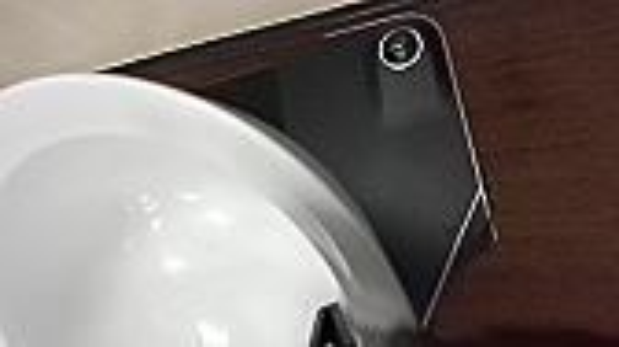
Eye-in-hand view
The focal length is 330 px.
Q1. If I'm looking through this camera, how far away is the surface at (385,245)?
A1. 38.5 cm.

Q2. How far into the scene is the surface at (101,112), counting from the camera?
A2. That's 12.3 cm.

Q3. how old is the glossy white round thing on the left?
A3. Can't tell from a photo.

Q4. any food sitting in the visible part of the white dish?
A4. No, none visible.

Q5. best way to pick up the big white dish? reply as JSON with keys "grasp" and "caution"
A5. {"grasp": "pinch the rim, one finger inside and one outside", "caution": "surface looks smooth and glossy, so grip firmly but gently and keep it level"}

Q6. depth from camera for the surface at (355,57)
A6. It's roughly 44.3 cm from the lens.

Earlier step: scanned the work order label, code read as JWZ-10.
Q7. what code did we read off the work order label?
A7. JWZ-10

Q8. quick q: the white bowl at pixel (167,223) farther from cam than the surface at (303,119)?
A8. no

